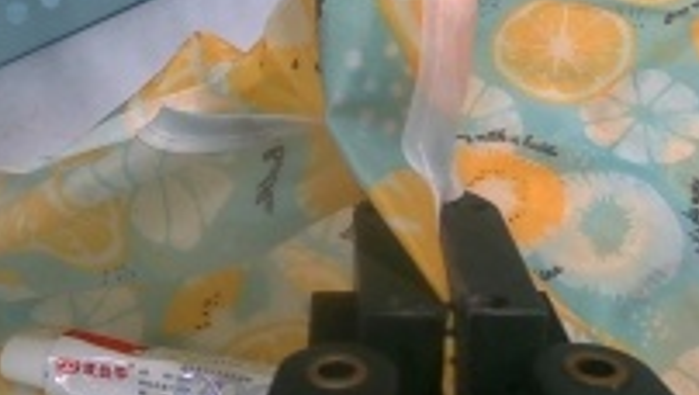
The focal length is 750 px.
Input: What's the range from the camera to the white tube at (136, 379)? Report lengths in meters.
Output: I'd estimate 0.206 m.
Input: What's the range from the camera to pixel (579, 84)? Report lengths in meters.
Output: I'd estimate 0.279 m.
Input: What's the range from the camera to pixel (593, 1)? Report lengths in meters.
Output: I'd estimate 0.299 m.
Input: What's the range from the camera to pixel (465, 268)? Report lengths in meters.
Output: I'd estimate 0.086 m.
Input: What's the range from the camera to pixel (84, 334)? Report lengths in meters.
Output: I'd estimate 0.227 m.
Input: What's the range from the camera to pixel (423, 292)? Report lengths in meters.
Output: I'd estimate 0.086 m.
